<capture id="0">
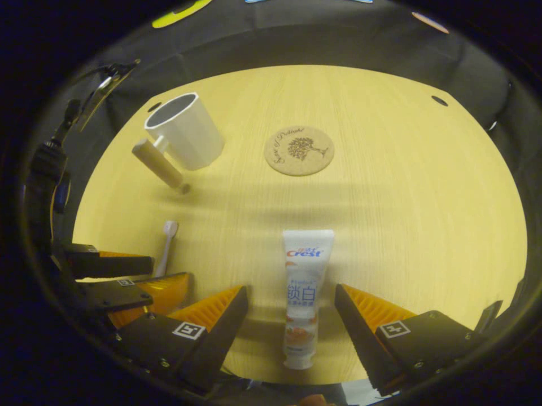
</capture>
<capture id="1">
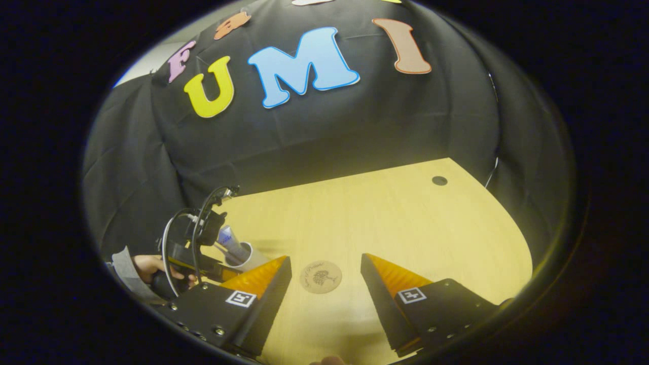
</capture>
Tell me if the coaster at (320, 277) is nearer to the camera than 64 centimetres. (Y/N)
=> Y
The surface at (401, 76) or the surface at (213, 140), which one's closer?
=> The surface at (401, 76)
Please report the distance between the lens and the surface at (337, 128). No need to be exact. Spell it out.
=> Fifty-two centimetres
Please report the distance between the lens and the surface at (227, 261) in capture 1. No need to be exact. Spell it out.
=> Twenty-six centimetres
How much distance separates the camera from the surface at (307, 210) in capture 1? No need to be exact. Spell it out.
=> Fifty-one centimetres
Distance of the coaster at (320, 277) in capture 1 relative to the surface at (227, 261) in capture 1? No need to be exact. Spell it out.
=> Nineteen centimetres
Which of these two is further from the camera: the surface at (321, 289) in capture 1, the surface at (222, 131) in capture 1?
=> The surface at (222, 131) in capture 1
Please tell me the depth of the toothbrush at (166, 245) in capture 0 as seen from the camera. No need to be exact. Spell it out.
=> Nineteen centimetres
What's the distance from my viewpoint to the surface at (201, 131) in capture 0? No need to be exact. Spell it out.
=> Nineteen centimetres
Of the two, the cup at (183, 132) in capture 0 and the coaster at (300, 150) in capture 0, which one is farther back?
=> The coaster
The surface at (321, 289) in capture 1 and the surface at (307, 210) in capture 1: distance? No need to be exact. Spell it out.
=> Twenty-nine centimetres
